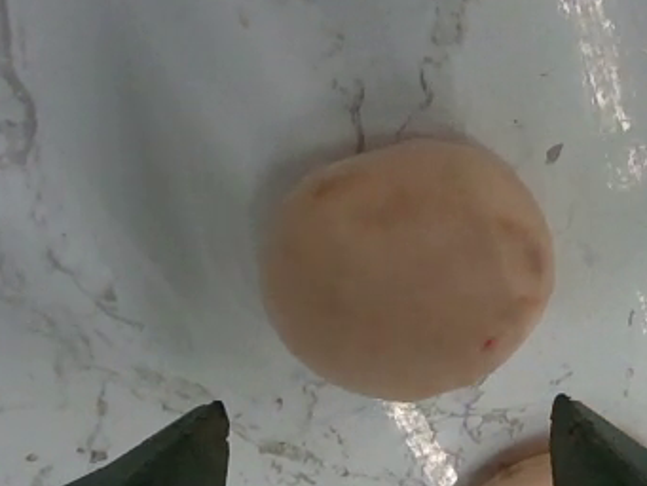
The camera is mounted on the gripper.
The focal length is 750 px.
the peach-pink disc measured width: 5.8 centimetres
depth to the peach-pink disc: 14.0 centimetres
